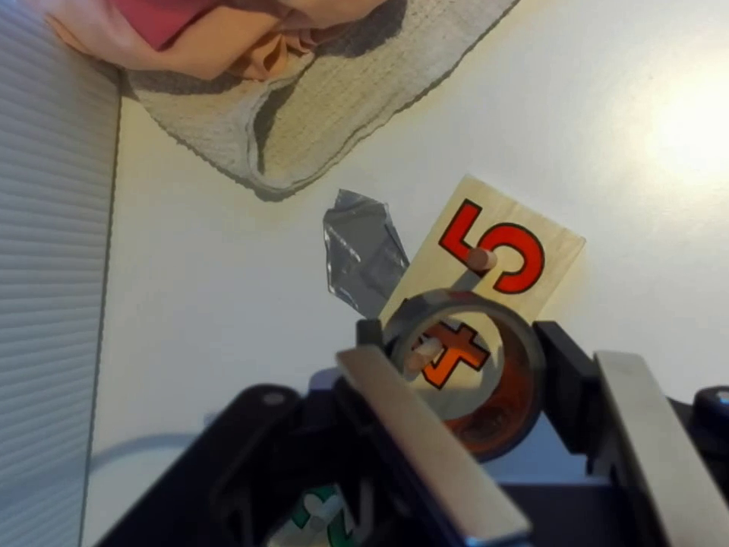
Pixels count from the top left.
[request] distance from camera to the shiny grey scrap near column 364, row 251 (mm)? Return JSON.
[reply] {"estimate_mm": 248}
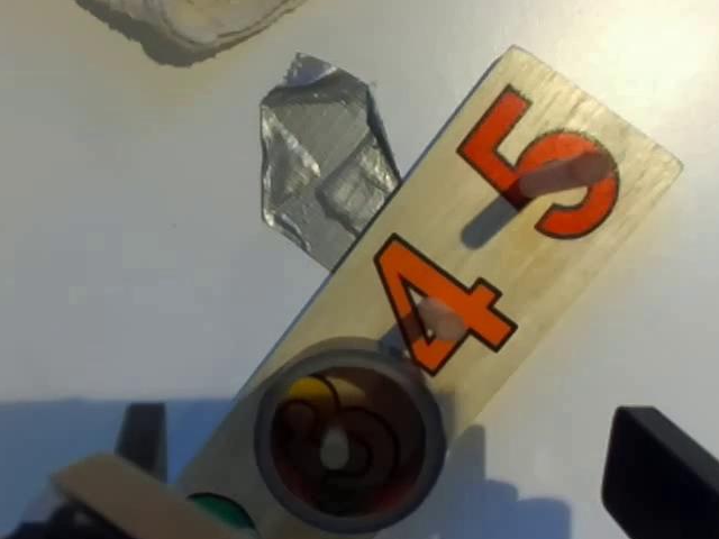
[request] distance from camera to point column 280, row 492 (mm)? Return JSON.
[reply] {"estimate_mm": 205}
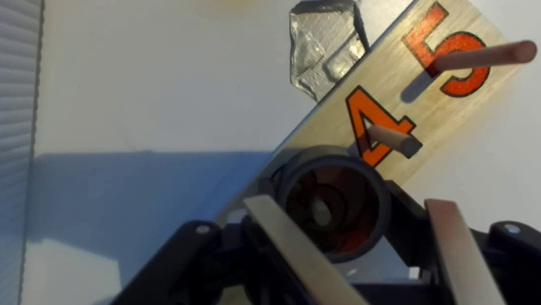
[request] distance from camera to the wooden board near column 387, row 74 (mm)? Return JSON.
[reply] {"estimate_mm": 165}
